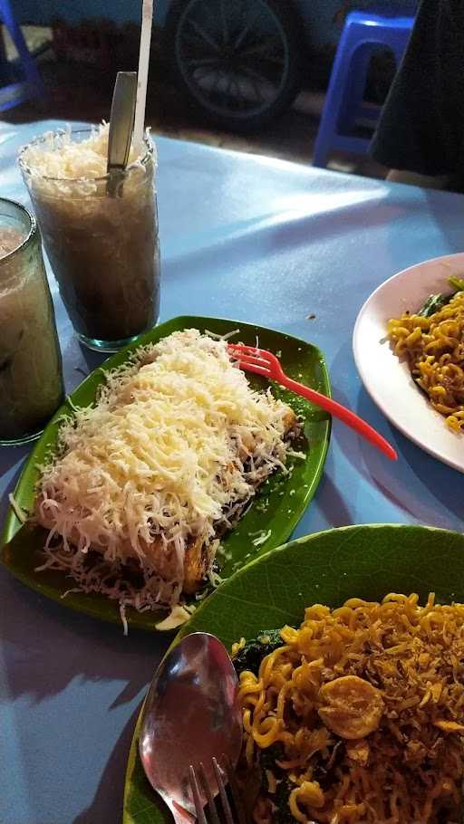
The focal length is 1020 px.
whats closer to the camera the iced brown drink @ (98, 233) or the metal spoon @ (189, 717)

metal spoon

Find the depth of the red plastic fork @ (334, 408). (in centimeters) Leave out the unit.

50.7

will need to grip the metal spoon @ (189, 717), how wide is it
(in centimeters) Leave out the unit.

3.9

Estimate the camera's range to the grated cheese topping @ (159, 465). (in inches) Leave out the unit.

18.1

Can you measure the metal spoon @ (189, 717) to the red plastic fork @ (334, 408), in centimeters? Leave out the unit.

17.5

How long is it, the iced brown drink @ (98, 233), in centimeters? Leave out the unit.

11.5

